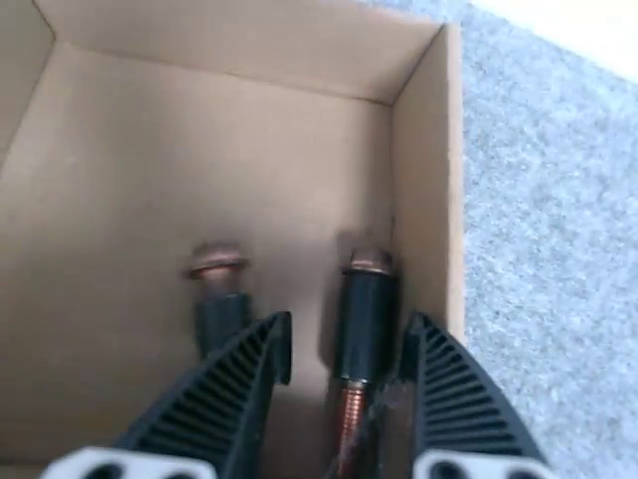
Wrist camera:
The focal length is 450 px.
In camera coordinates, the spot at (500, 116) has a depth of 20.9 cm.
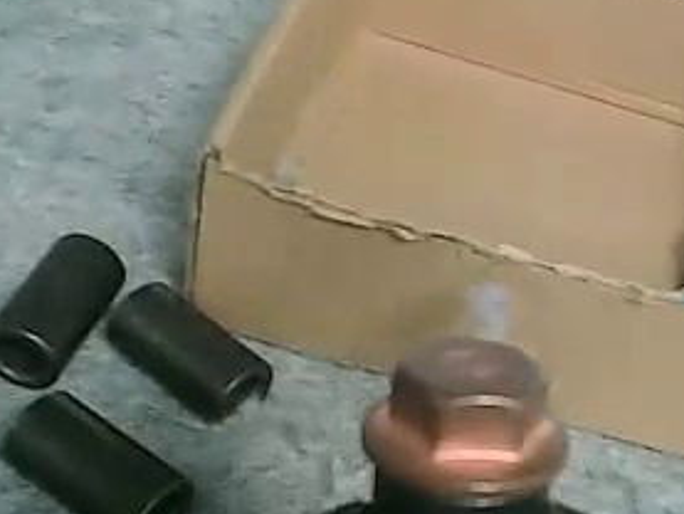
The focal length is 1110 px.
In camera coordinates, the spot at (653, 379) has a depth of 25.0 cm.
